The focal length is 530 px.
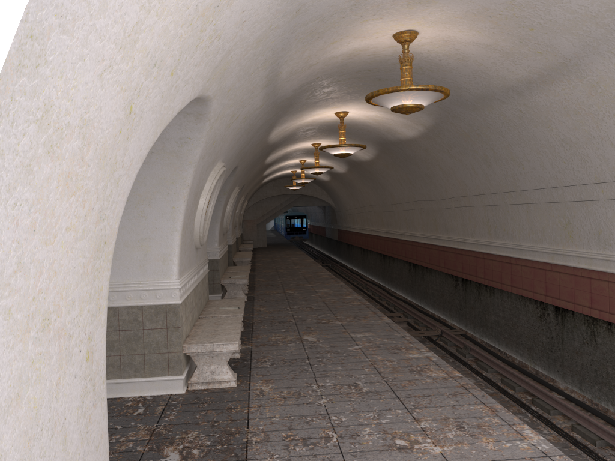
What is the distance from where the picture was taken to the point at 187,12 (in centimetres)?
261

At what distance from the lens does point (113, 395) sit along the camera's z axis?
568cm

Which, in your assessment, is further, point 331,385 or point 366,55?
point 366,55

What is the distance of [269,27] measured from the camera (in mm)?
4213

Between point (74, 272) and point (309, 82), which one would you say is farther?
point (309, 82)

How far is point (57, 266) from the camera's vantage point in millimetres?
2172

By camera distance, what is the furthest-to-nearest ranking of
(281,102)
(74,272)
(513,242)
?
(513,242) → (281,102) → (74,272)

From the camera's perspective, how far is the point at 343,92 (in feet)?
30.5

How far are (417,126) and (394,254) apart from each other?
26.8 feet

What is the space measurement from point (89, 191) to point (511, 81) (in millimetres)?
6254

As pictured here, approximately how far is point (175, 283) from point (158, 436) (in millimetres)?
1631

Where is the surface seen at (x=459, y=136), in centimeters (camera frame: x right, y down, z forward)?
(285, -176, 998)

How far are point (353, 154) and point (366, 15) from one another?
11487mm

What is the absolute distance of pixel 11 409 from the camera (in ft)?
6.05

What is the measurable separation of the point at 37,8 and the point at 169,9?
1027 millimetres

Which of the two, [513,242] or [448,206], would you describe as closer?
[513,242]

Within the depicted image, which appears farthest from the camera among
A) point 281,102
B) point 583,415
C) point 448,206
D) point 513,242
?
point 448,206

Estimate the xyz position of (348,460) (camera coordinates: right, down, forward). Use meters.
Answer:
(0.31, 1.76, 4.06)

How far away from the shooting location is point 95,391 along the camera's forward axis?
2808mm

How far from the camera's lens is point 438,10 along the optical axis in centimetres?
566

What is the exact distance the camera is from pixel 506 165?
30.2 feet

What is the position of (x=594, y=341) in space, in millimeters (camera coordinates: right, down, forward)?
(4174, 1622, 7753)

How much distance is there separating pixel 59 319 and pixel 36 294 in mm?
301
